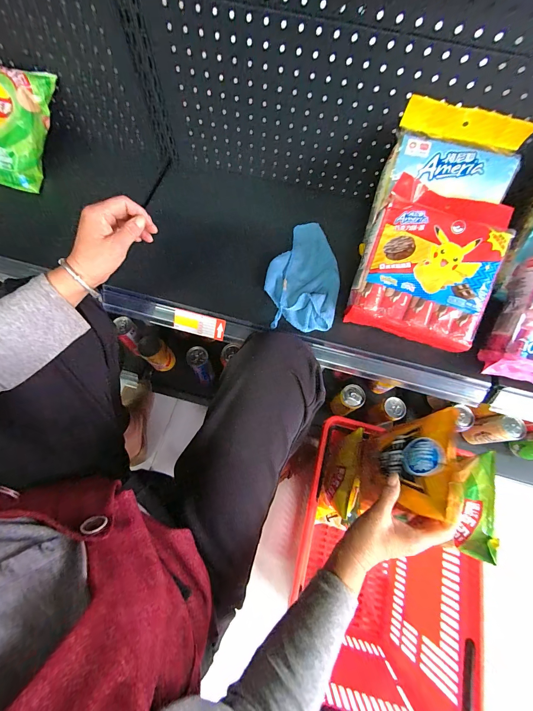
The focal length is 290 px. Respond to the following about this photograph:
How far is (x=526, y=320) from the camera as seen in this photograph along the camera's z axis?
1.372ft

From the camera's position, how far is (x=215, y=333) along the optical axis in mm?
511

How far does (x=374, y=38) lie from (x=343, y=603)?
0.730 meters

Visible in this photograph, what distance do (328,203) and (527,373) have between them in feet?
1.572

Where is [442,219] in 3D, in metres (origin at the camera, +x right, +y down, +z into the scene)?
(0.258, -0.199, 0.421)

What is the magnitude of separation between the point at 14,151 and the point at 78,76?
18.1 centimetres

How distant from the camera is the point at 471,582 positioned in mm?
517

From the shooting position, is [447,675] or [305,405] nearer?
[305,405]

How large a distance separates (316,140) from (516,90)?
0.285 meters

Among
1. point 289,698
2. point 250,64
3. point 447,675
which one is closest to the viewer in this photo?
point 289,698

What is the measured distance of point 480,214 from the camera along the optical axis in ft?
1.414

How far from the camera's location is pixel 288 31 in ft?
1.326

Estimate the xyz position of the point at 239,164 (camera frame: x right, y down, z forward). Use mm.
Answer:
(-56, -399, 601)

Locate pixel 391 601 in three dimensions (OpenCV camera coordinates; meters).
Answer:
(0.289, 0.570, 0.666)

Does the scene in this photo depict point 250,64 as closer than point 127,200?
No

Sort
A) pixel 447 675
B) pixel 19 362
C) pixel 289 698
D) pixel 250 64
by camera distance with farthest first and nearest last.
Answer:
pixel 447 675
pixel 250 64
pixel 19 362
pixel 289 698

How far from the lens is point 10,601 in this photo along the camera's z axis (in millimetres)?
206

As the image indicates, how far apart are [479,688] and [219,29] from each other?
42.04 inches

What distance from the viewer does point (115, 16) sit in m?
0.444

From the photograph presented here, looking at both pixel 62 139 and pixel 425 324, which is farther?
pixel 62 139

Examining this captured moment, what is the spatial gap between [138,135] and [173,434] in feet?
2.286

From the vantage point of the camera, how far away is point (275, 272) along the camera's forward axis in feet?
1.706

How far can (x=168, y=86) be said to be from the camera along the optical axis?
0.506 m
